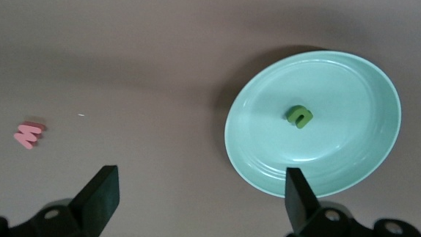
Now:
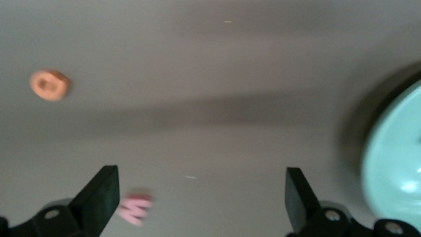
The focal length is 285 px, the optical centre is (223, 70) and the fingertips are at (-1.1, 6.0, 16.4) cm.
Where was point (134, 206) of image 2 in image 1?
[28, 131]
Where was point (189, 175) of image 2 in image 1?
[81, 113]
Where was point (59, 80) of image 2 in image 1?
out of view
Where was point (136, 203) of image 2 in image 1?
[30, 130]
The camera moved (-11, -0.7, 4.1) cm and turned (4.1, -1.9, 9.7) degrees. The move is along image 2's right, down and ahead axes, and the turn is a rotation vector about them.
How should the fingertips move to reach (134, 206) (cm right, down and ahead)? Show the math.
Same point in image 1: (28, 131)
Lens distortion: small
Corrected for the turn = (28, 131) rotated by (-4.1, 1.9, -9.7) degrees = (52, 183)
Parallax in x = 52 − 134 = -82 px
Pixels from centre = 52 − 223 = -171 px
Depth = (focal length × move right − pixels from centre × move ahead) ÷ parallax = (285 × (-11) − (-171) × 4.1) ÷ (-82) = (-3135 − (-701.1)) ÷ (-82) = -2433.9 ÷ (-82) = 29.7 cm
Right of the camera ≈ -9.3 cm
Down from the camera ≈ 14.4 cm
Offset = (right, down, depth) − fingertips = (-9.3, 14.4, 29.7) − (-1.1, 6.0, 16.4) = (-8.2, 8.4, 13.3) cm
Would closing now pinch that exact spot? no
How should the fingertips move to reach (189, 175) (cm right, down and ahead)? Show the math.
Same point in image 1: (81, 113)
Lens distortion: small
Corrected for the turn = (81, 113) rotated by (-4.1, 1.9, -9.7) degrees = (101, 156)
Parallax in x = 101 − 189 = -88 px
Pixels from centre = 101 − 223 = -122 px
Depth = (focal length × move right − pixels from centre × move ahead) ÷ parallax = (285 × (-11) − (-122) × 4.1) ÷ (-88) = (-3135 − (-500.2)) ÷ (-88) = -2634.8 ÷ (-88) = 29.9 cm
Right of the camera = (x − centre x) × depth ÷ focal length = (189 − 223) × 29.9 ÷ 285 = -3.6 cm
Down from the camera = (y − centre y) × depth ÷ focal length = (175 − 70) × 29.9 ÷ 285 = 11.0 cm
Offset = (right, down, depth) − fingertips = (-3.6, 11.0, 29.9) − (-1.1, 6.0, 16.4) = (-2.5, 5.0, 13.5) cm
Would closing now pinch that exact spot? no
